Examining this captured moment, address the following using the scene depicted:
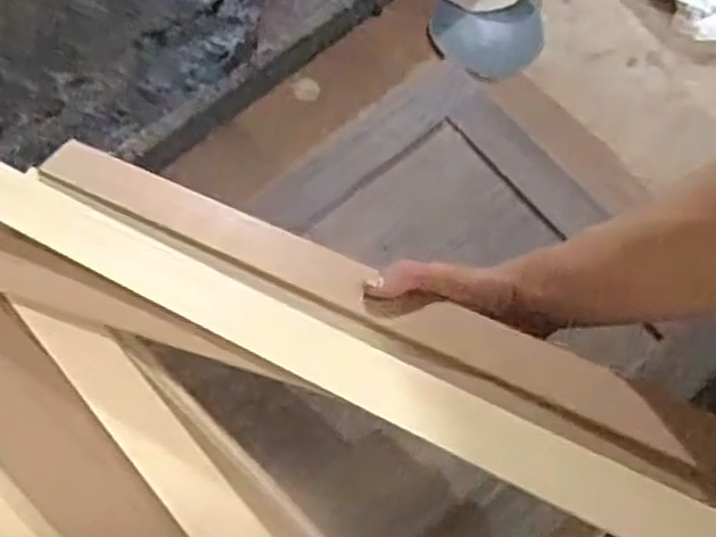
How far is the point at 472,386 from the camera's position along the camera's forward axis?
53.4 cm

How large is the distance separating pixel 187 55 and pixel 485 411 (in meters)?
0.509

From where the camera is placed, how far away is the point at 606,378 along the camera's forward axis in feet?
1.762

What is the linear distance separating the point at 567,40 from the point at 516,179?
18.8 centimetres

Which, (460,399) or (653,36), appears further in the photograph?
(653,36)

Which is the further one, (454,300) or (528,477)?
(454,300)

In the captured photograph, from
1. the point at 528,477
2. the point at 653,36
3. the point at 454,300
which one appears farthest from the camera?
the point at 653,36

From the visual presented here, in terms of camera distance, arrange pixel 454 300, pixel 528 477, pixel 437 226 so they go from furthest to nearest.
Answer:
pixel 437 226 → pixel 454 300 → pixel 528 477

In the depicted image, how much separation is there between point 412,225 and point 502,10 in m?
0.253

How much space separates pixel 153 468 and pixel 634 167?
54.1 centimetres

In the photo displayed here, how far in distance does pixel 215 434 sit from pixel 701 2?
0.658 m

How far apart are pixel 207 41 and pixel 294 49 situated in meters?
0.108

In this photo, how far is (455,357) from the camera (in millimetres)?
546

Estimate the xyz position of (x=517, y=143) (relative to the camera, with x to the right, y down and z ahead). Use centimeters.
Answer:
(15.5, -12.2, 81.3)

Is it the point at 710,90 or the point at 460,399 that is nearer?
the point at 460,399

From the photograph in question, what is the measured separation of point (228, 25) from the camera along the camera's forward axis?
855 millimetres

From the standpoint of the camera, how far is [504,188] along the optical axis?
31.52 inches

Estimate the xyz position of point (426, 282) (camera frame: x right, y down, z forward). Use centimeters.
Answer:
(4.7, 1.0, 57.1)

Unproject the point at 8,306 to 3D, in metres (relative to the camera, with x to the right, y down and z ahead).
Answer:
(-0.248, 0.027, 0.580)

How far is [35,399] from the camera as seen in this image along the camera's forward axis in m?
0.565

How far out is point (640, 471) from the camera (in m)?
0.506

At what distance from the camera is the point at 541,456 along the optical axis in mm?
516

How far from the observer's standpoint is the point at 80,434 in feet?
1.840
